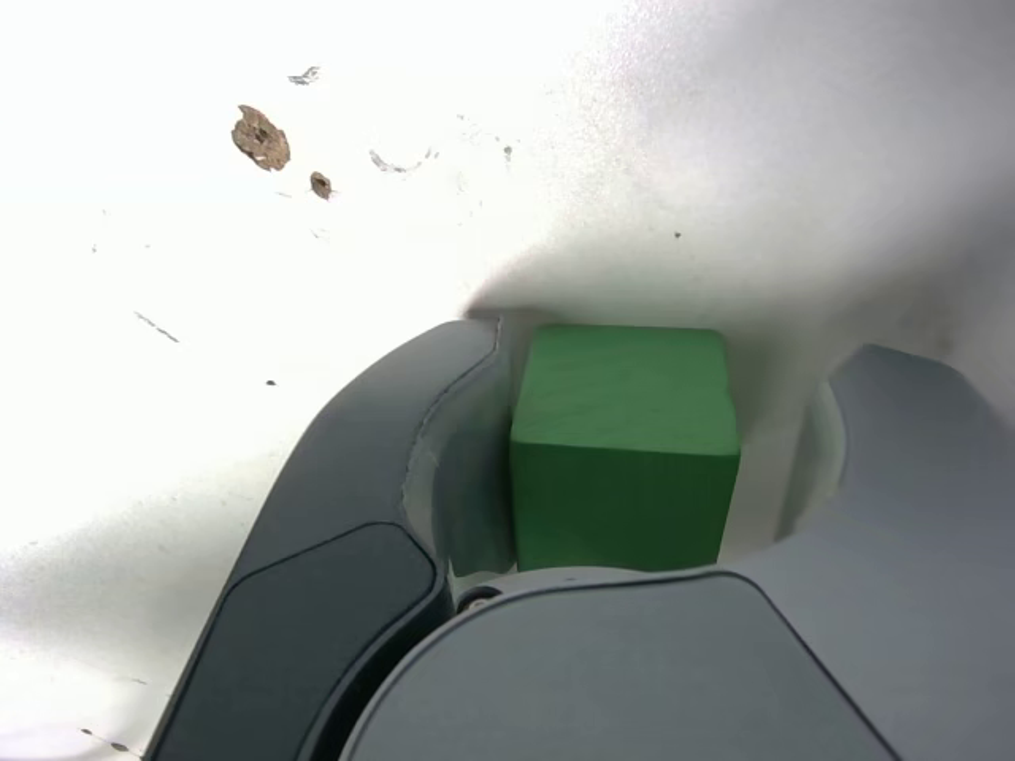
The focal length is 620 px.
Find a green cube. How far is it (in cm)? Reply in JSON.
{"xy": [627, 444], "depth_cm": 10.7}
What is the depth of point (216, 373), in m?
0.167
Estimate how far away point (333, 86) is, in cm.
11.7
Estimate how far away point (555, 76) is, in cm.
11.0
